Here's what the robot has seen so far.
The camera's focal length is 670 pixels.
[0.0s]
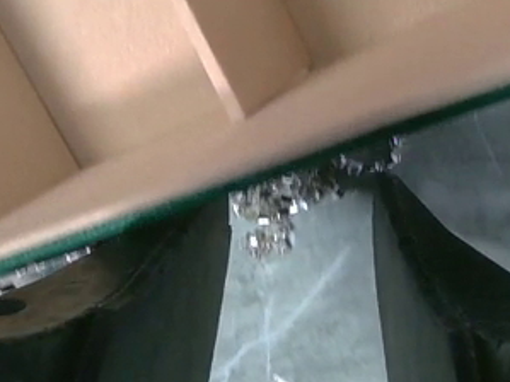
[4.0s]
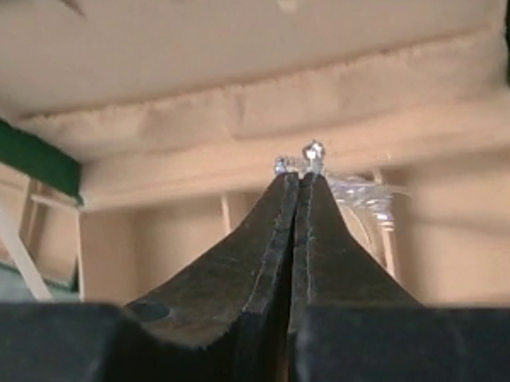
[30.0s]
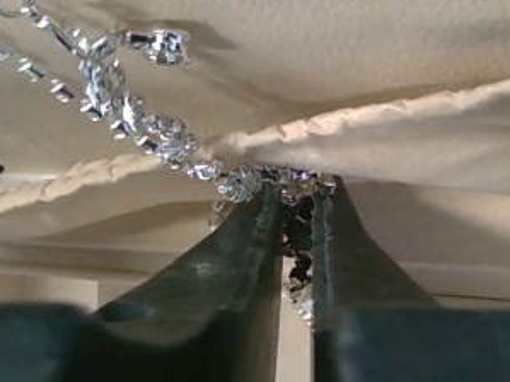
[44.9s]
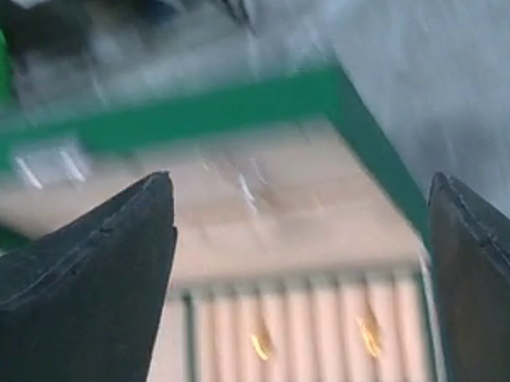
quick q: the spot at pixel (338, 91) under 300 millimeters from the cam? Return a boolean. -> true
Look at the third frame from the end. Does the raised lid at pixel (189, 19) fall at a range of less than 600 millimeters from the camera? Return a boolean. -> true
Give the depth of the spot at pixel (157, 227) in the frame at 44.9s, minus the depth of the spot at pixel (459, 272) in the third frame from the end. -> -217 millimeters
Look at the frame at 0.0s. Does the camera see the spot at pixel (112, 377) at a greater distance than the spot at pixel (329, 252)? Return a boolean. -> false
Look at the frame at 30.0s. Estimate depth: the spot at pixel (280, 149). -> 127 millimeters
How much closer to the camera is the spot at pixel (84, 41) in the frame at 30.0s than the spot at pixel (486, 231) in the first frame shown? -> 29 millimeters
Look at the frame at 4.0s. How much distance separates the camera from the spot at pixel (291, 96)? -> 288 millimeters
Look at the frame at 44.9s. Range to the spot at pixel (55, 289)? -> 90 millimeters
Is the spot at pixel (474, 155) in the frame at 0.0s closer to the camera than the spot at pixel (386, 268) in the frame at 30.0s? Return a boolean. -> false
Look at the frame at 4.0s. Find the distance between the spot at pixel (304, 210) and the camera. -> 120 millimeters
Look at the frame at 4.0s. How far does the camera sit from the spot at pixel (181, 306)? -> 81 millimeters
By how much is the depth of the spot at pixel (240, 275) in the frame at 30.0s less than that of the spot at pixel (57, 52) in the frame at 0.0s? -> 85 millimeters
